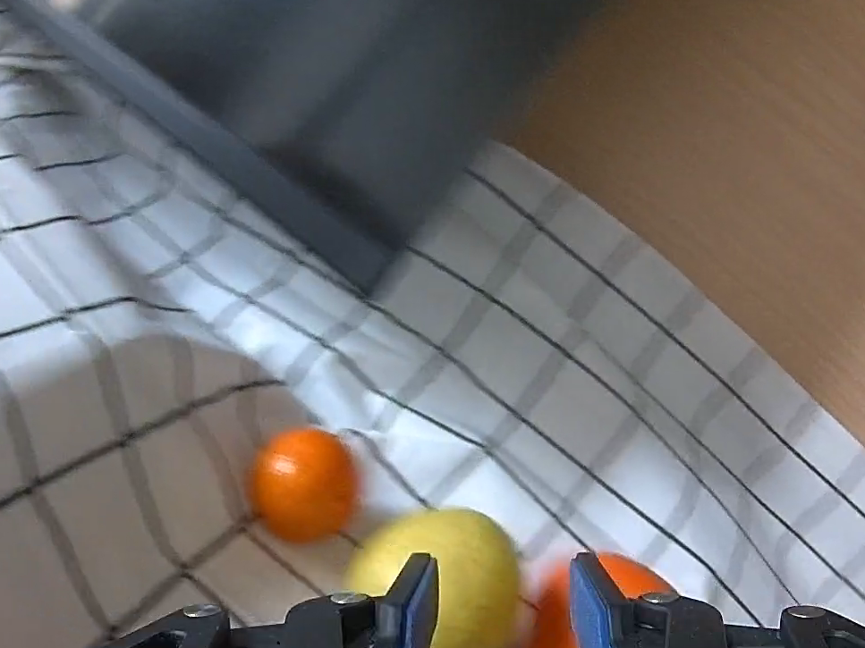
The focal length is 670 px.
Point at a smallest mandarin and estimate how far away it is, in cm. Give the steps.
Location: (301, 480)
Endpoints: (304, 427), (304, 542)
Span in the image = 542 − 427 = 115 px
Physical span ≈ 4.2 cm
Depth = focal length × physical span ÷ span in the image = 670 × 4.2 ÷ 115 = 24.5 cm
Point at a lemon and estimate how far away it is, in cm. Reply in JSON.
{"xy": [480, 576], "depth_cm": 21.3}
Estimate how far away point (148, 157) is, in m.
0.326
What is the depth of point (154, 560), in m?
0.188
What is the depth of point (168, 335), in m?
0.215
